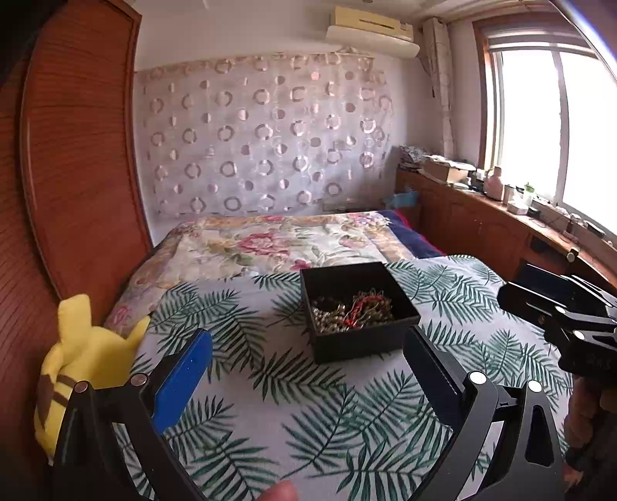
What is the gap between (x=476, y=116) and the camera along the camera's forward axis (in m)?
1.331

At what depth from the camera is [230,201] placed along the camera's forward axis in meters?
2.014

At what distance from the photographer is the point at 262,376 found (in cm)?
24.8

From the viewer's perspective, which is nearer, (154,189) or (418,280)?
(418,280)

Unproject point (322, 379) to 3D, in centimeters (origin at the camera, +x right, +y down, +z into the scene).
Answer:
(1.7, 13.3, 24.5)

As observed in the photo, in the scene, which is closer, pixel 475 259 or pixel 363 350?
pixel 363 350

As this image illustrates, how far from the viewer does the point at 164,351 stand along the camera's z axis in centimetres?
26.5

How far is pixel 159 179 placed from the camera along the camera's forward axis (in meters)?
1.756

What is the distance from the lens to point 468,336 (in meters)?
0.279

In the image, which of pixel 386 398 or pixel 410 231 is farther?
pixel 410 231

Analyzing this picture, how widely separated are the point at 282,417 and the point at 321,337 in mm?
96

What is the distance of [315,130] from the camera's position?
1.838 meters

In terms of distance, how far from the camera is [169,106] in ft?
4.765

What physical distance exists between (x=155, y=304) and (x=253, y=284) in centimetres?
48.8

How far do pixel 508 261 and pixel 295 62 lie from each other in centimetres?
217.9

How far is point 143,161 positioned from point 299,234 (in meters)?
1.673

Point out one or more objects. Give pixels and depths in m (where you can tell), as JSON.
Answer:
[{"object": "wooden counter", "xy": [501, 216], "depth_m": 1.044}, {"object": "black open box", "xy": [359, 308]}, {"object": "floral quilt", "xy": [278, 243], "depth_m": 1.190}, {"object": "yellow plush toy", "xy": [77, 358]}]

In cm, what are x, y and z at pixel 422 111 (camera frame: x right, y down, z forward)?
(114.7, -151.5, 183.1)
